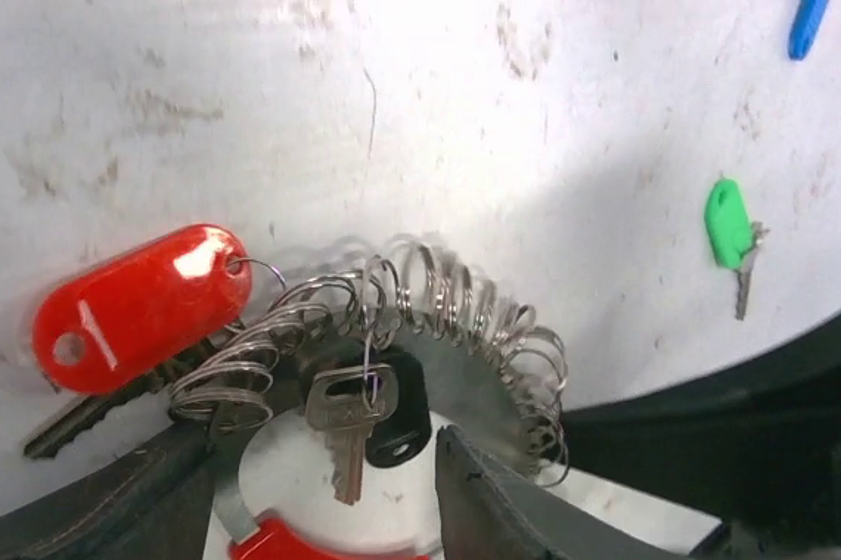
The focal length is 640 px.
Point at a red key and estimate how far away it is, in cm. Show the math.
Position in the image: (130, 313)
Endpoints: (40, 362), (245, 255)
Apparent size = √((245 − 40)² + (362 − 255)²) = 231 px
Physical size ≈ 4.6 cm
Depth = focal length × physical size ÷ apparent size = 640 × 4.6 ÷ 231 = 12.7 cm
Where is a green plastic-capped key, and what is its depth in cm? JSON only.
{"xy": [729, 227], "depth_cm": 28.3}
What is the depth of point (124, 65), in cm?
11.7
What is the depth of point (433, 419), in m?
0.198
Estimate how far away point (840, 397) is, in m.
0.170
